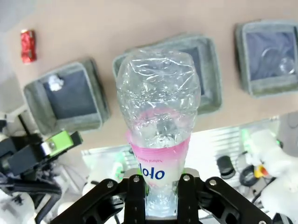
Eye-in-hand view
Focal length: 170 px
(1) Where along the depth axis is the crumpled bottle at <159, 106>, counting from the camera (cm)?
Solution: 9 centimetres
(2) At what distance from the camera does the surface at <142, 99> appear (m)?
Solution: 0.09 metres
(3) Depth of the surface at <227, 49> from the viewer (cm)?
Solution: 46 centimetres
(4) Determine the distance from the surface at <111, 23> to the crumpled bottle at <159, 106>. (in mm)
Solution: 485 millimetres
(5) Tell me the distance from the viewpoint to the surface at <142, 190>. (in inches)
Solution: 4 inches
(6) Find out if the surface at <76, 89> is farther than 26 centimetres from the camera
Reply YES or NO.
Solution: YES
